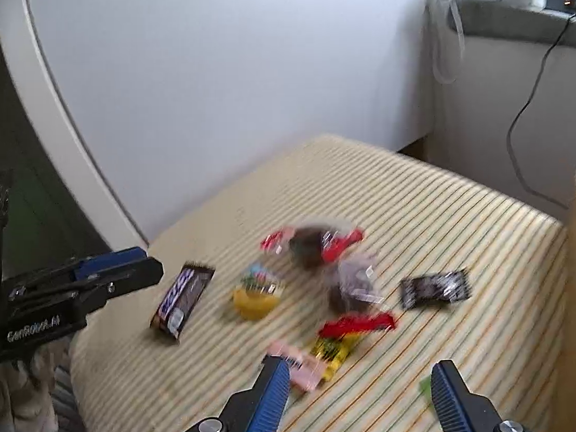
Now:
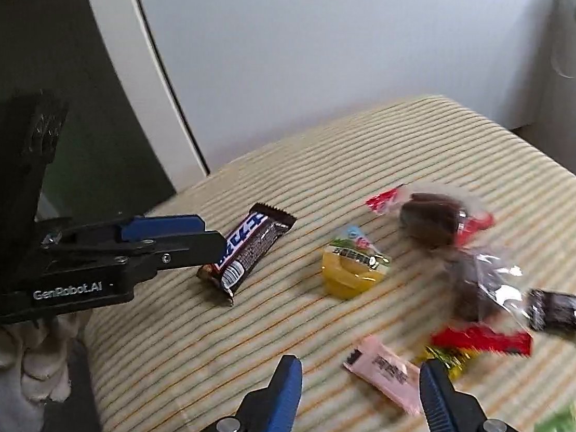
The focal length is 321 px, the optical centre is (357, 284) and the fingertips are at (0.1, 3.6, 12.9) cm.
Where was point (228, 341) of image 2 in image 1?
[180, 369]
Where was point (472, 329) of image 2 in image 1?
[344, 319]
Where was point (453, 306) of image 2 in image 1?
[329, 307]
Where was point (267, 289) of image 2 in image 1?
[202, 326]
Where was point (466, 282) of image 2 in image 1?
[333, 286]
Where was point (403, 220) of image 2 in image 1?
[293, 252]
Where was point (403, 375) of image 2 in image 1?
[299, 363]
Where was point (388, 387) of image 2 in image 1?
[292, 374]
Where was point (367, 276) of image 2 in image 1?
[267, 300]
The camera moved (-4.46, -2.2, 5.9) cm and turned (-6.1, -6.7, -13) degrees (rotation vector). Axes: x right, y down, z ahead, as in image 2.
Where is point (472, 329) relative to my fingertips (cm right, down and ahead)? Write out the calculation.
Same point in image 1: (344, 319)
Lens distortion: small
With the camera's turn undone = (344, 319) rotated by (6.1, 6.7, 13) degrees = (378, 285)
Parallax in x = 378 - 472 = -94 px
Pixels from centre = 378 - 357 = 21 px
Depth = (focal length * move right - pixels from centre * move ahead) / parallax = (321 * (-4.46) - 21 * 5.9) / (-94) = (-1431.66 - 123.9) / (-94) = -1555.56 / (-94) = 16.5 cm
Right of the camera ~ 6.3 cm
Down from the camera ~ 2.4 cm
Offset = (right, down, depth) - fingertips = (6.3, 2.4, 16.5) - (0.1, 3.6, 12.9) = (6.2, -1.2, 3.6) cm
If I closed now, would that point be between the fingertips? no
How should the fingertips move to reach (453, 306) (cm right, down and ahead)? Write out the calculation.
Same point in image 1: (329, 307)
Lens distortion: small
With the camera's turn undone = (329, 307) rotated by (6.1, 6.7, 13) degrees = (366, 270)
Parallax in x = 366 - 453 = -87 px
Pixels from centre = 366 - 357 = 9 px
Depth = (focal length * move right - pixels from centre * move ahead) / parallax = (321 * (-4.46) - 9 * 5.9) / (-87) = (-1431.66 - 53.1) / (-87) = -1484.76 / (-87) = 17.1 cm
Right of the camera ~ 5.3 cm
Down from the camera ~ 1.2 cm
Offset = (right, down, depth) - fingertips = (5.3, 1.2, 17.1) - (0.1, 3.6, 12.9) = (5.2, -2.4, 4.2) cm
If I closed now, would that point be between the fingertips? no
